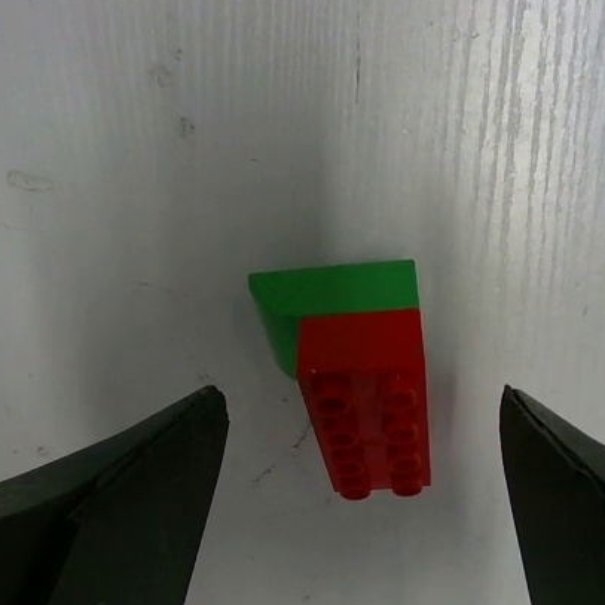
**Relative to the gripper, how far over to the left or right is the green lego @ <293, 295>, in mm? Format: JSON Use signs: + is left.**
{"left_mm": 19}

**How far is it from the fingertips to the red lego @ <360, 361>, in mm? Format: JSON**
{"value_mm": 12}

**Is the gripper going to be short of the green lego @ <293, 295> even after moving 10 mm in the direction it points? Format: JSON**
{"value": true}

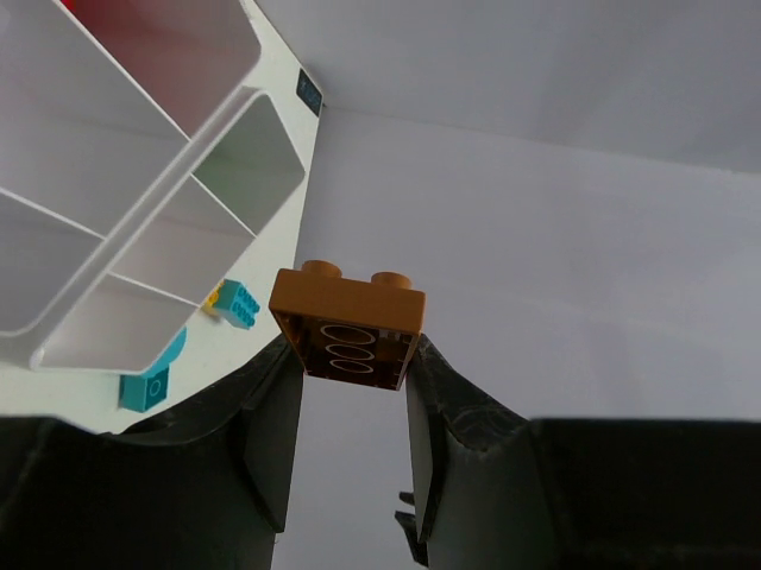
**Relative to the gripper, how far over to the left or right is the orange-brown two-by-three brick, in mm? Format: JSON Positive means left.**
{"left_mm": -7}

